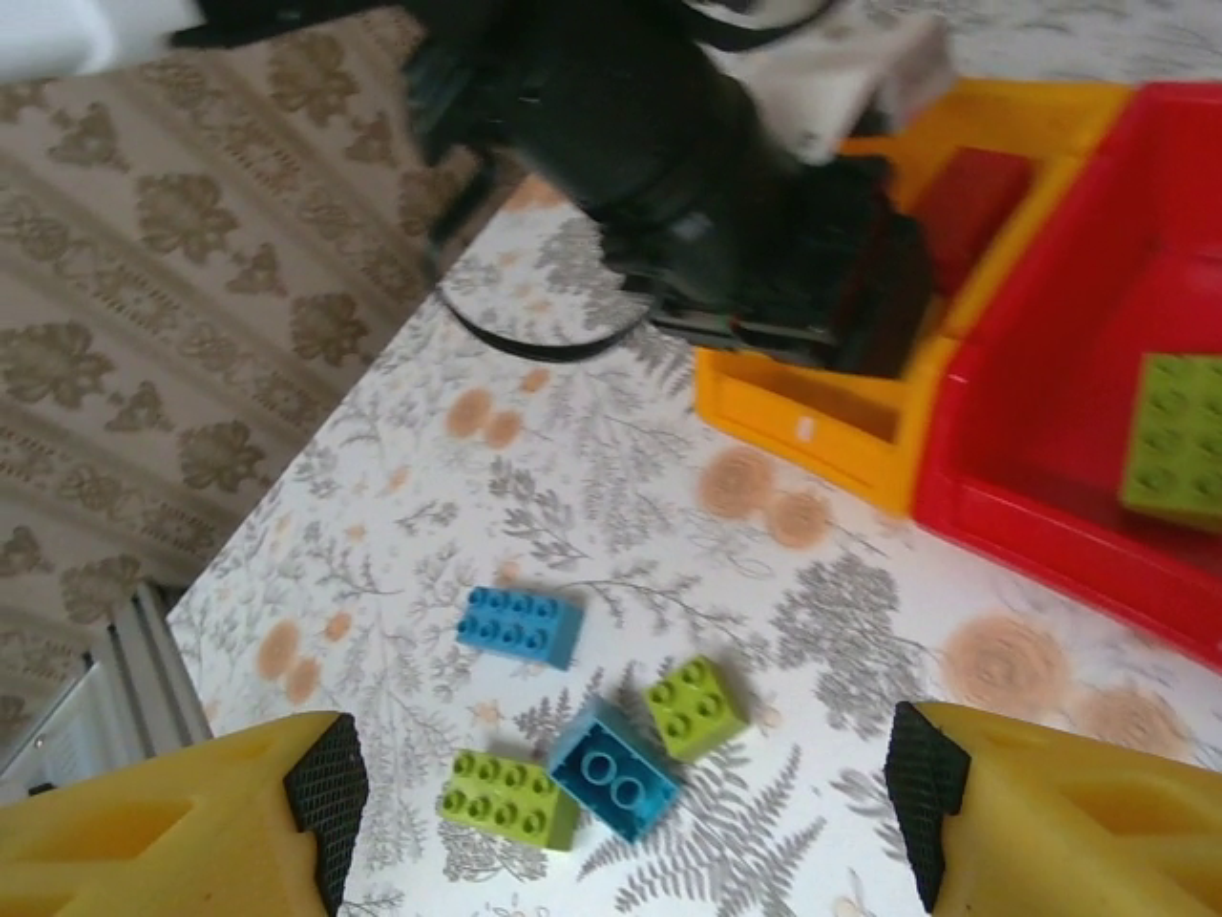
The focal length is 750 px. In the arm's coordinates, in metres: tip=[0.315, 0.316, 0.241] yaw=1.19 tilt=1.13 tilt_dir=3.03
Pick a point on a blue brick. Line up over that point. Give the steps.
Blue brick: at (604, 765)
Spot straight below the gripper: (945, 891)
Error right in the picture ~ -0.123 m
Error up in the picture ~ 0.053 m
Picture right, in the arm's axes = (cos(yaw), sin(yaw)) = (cos(1.19), sin(1.19)) = (0.372, 0.928)
Picture up, in the arm's axes = (-sin(yaw), cos(yaw)) = (-0.928, 0.372)
Move = error right * picture right + error up * picture up = -0.123 * (0.372, 0.928) + 0.053 * (-0.928, 0.372) = (-0.095, -0.094) m
Target = tip + move = (0.315, 0.316) + (-0.095, -0.094) = (0.220, 0.222) m
Distance to move = sqrt((-0.095)**2 + (-0.094)**2) = 0.134 m
Already lined up (within 0.02 m)? 0.134 >= 0.02, so no
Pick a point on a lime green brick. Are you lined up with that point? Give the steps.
Lime green brick: at (506, 797)
Spot straight below the gripper: (945, 891)
Error right in the picture ~ -0.175 m
Error up in the picture ~ 0.046 m
Picture right, in the arm's axes = (cos(yaw), sin(yaw)) = (cos(1.19), sin(1.19)) = (0.372, 0.928)
Picture up, in the arm's axes = (-sin(yaw), cos(yaw)) = (-0.928, 0.372)
Move = error right * picture right + error up * picture up = -0.175 * (0.372, 0.928) + 0.046 * (-0.928, 0.372) = (-0.108, -0.145) m
Target = tip + move = (0.315, 0.316) + (-0.108, -0.145) = (0.207, 0.171) m
Distance to move = sqrt((-0.108)**2 + (-0.145)**2) = 0.181 m
Lined up (within 0.02 m)? 0.181 >= 0.02, so no
